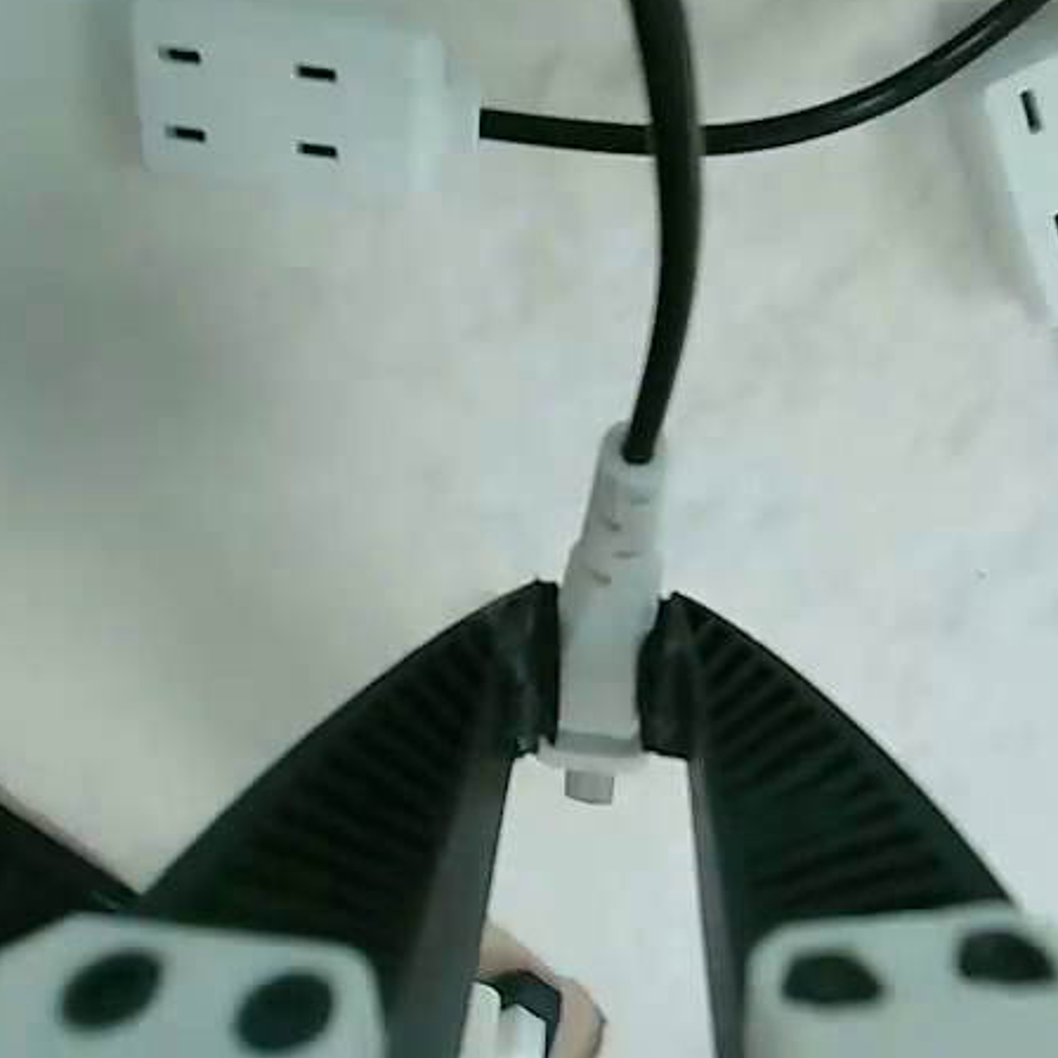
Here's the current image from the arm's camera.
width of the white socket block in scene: 3.1 centimetres
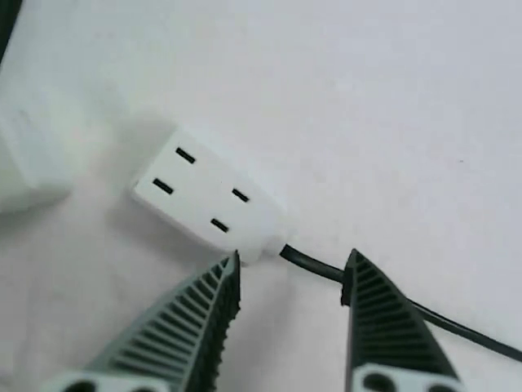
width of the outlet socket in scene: 2.8 centimetres
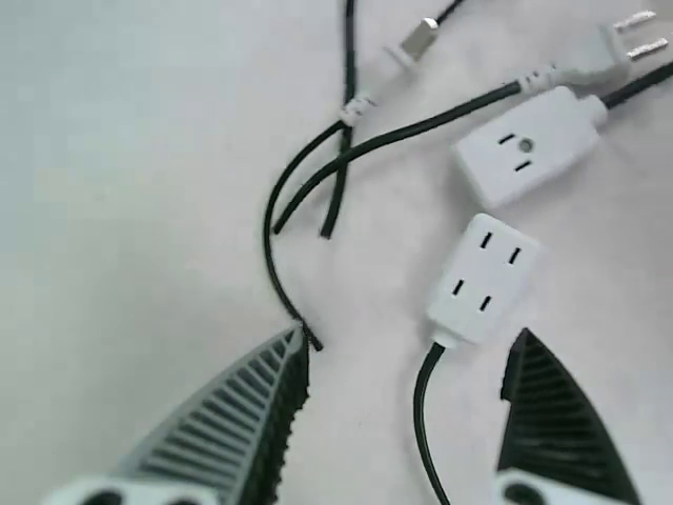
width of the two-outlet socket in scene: 3.0 centimetres
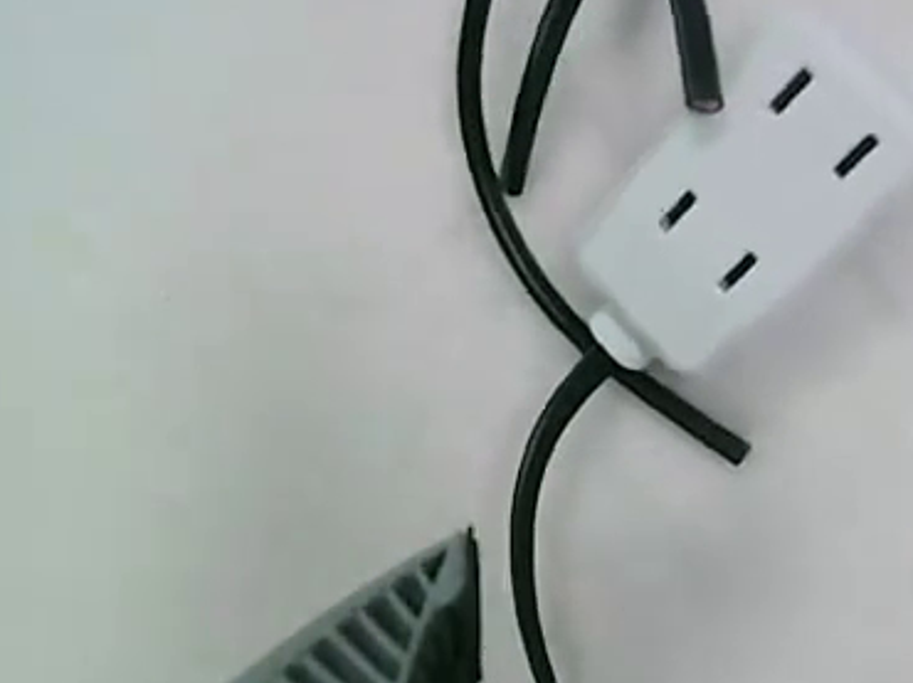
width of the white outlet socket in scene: 3.0 centimetres
